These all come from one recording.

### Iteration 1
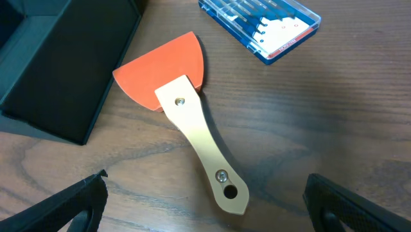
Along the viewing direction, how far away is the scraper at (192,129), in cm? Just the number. 17.7
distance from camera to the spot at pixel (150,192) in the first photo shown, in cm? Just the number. 17.5

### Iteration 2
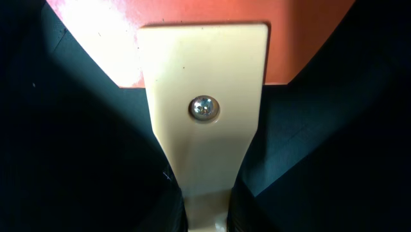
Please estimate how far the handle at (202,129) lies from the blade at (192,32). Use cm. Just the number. 2.8
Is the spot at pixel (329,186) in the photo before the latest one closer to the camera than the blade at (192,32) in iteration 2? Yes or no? no
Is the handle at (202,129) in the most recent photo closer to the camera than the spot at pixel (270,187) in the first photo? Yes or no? yes
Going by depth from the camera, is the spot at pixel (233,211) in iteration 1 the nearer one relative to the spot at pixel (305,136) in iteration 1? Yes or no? yes
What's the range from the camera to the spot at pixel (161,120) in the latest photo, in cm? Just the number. 6.3
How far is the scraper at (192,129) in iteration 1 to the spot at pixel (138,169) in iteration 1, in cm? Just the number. 6.1
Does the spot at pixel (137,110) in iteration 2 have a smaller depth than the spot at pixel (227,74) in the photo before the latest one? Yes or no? yes
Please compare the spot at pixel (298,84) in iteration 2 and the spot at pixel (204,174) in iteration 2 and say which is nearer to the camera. spot at pixel (204,174) in iteration 2
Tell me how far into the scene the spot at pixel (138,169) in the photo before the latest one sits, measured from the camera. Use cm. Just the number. 18.5
